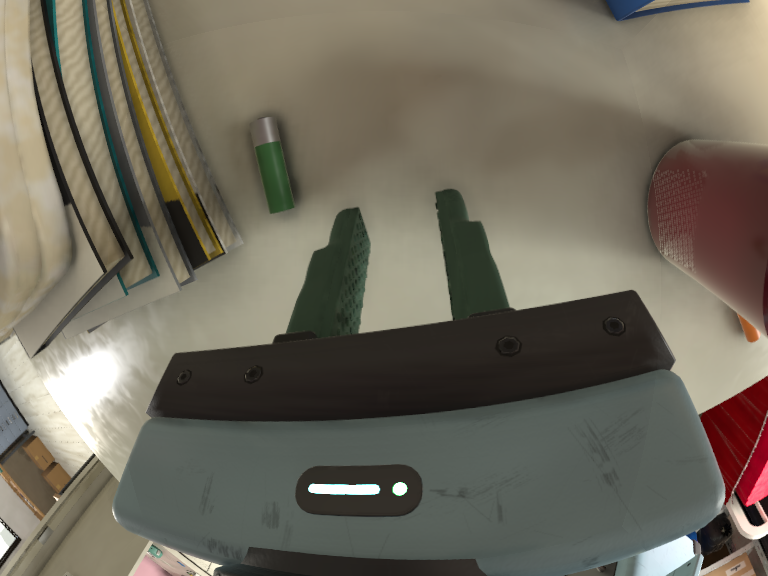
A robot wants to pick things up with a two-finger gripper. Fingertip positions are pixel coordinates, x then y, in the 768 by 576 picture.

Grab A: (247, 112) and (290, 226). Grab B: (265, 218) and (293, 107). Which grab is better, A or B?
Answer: A

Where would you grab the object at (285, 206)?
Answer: [[259, 111], [297, 218]]

